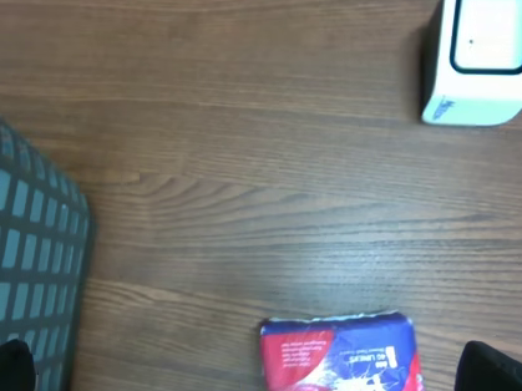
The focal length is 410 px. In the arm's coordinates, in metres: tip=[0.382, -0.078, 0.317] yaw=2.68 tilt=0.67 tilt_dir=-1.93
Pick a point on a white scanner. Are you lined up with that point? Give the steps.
White scanner: at (480, 52)
Where the gripper would land if lowered straight down: (261, 320)
Offset right in the picture ≈ 0.205 m
Offset up in the picture ≈ 0.245 m
Picture right, in the arm's axes = (cos(yaw), sin(yaw)) = (cos(2.68), sin(2.68)) = (-0.895, 0.445)
Picture up, in the arm's axes = (-sin(yaw), cos(yaw)) = (-0.445, -0.895)
Move = offset right × picture right + offset up × picture up = 0.205 × (-0.895, 0.445) + 0.245 × (-0.445, -0.895) = (-0.292, -0.128) m
New position = tip + move = (0.382, -0.078) + (-0.292, -0.128) = (0.090, -0.206) m
Length of the move = √((-0.292)² + (-0.128)²) = 0.319 m
Lined up (within 0.02 m)? 0.319 ≥ 0.02, so no
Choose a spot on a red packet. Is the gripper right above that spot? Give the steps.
Red packet: at (343, 375)
Where the gripper would land if lowered straight down: (261, 320)
Offset right in the picture ≈ 0.071 m
Offset up in the picture ≈ -0.043 m
Picture right, in the arm's axes = (cos(yaw), sin(yaw)) = (cos(2.68), sin(2.68)) = (-0.895, 0.445)
Picture up, in the arm's axes = (-sin(yaw), cos(yaw)) = (-0.445, -0.895)
Move = offset right × picture right + offset up × picture up = 0.071 × (-0.895, 0.445) + (-0.043) × (-0.445, -0.895) = (-0.044, 0.070) m
New position = tip + move = (0.382, -0.078) + (-0.044, 0.070) = (0.338, -0.008) m
Length of the move = √((-0.044)² + 0.070²) = 0.083 m
Lined up (within 0.02 m)? 0.083 ≥ 0.02, so no
